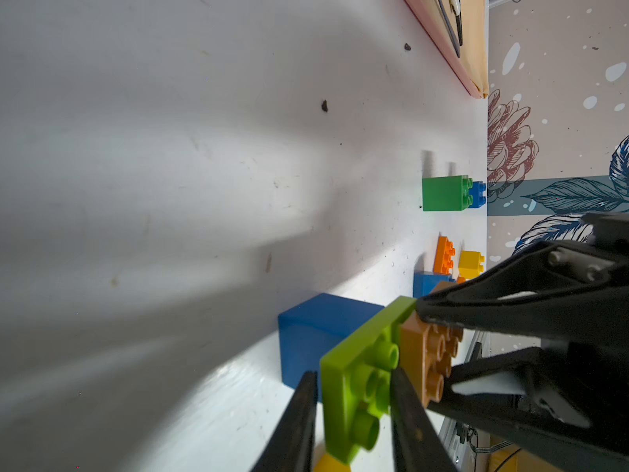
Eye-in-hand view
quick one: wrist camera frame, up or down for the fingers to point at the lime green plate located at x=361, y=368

Up.

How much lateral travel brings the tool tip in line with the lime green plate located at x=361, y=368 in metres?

Right 0.004 m.

